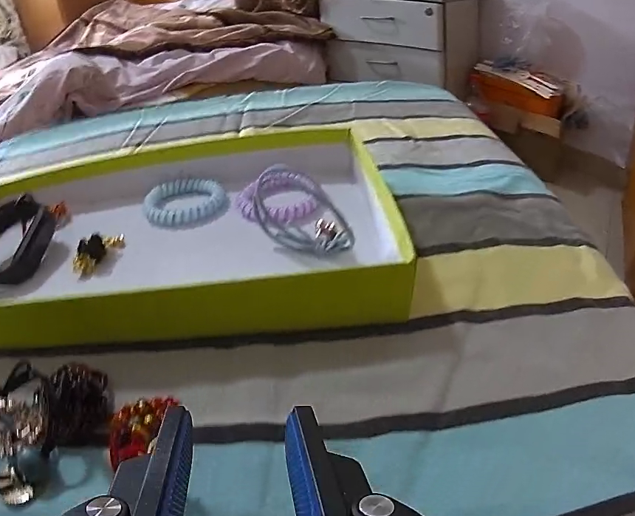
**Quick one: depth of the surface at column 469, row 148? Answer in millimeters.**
354 millimeters

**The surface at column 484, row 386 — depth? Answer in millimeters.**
171 millimeters

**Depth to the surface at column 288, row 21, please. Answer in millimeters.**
1295 millimeters

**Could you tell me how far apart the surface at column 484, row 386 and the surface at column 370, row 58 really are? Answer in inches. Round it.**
51 inches

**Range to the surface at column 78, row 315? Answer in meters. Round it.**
0.18 meters

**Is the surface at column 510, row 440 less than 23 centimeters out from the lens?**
Yes

